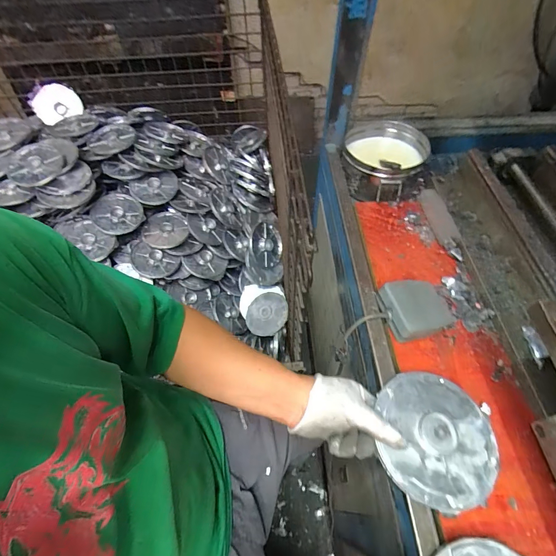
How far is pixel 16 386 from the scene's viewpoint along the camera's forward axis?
202 mm

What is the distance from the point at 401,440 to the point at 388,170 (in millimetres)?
431

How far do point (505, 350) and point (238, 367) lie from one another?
361 mm

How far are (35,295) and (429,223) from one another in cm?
58.2

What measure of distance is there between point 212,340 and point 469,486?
0.323 meters

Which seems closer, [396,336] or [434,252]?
[396,336]

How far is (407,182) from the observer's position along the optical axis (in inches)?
24.93

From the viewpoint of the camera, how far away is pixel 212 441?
46.0cm

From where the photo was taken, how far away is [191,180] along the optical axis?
1022mm

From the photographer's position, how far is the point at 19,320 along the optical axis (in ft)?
0.704

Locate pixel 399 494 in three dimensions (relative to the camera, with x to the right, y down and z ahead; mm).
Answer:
(134, 239, 362)

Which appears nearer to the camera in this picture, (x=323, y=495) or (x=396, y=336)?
(x=396, y=336)

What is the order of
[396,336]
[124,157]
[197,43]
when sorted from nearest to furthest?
1. [396,336]
2. [124,157]
3. [197,43]

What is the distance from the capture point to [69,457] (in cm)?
21.7

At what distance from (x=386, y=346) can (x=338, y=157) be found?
40.7 cm

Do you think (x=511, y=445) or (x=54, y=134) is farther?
(x=54, y=134)

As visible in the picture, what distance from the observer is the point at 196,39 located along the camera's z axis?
1154 millimetres

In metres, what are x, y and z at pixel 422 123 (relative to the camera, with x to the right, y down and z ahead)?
(0.328, -0.351, 0.742)

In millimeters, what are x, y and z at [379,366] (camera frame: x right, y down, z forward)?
(132, 115, 426)

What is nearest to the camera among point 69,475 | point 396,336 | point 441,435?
point 69,475

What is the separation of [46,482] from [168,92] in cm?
130.9

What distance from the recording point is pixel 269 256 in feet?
3.255

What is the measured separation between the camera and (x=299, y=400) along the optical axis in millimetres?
364
